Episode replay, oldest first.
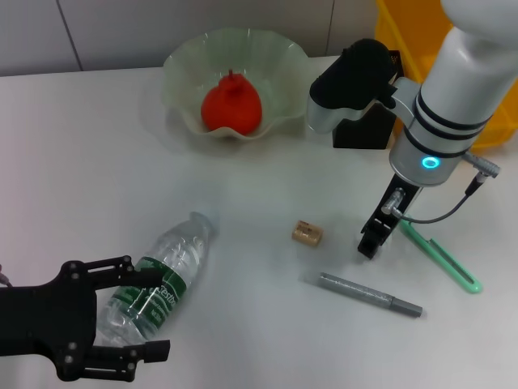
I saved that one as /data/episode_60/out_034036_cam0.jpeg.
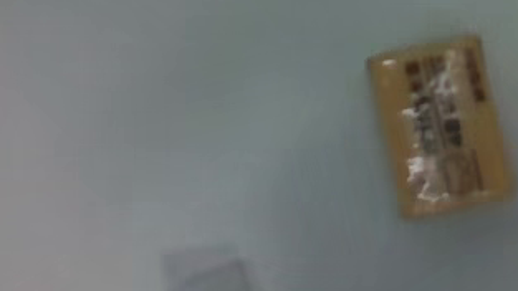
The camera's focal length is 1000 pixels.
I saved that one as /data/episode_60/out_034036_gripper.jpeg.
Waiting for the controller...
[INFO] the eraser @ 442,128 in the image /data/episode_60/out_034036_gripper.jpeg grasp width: 2 cm.
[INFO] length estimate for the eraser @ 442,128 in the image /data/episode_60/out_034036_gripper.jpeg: 3 cm.
